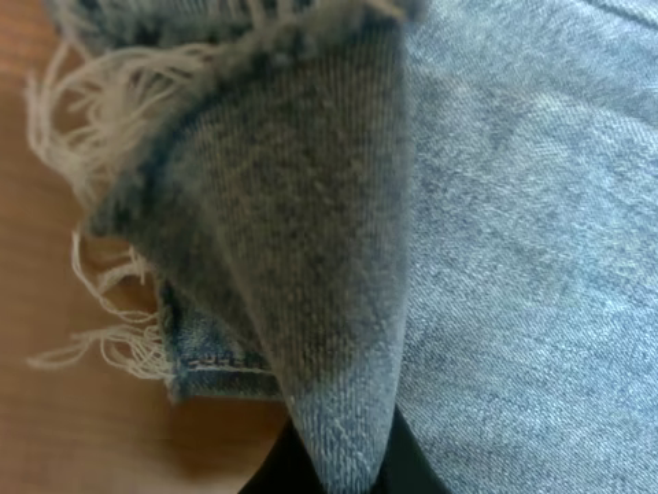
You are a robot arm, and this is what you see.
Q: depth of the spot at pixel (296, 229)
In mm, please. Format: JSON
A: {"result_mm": 85}
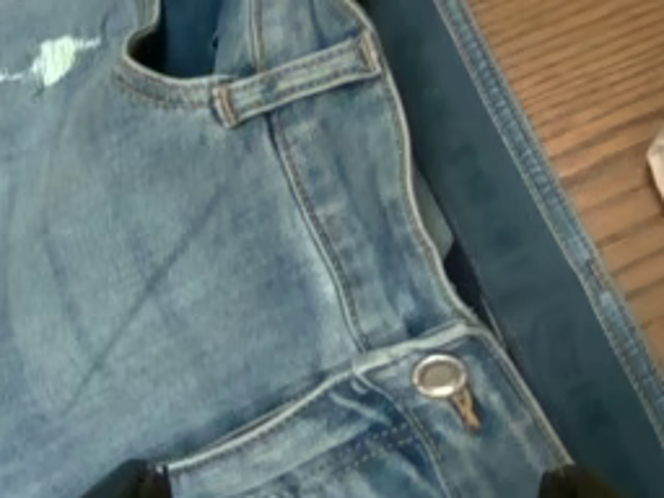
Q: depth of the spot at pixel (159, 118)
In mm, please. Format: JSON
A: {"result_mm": 293}
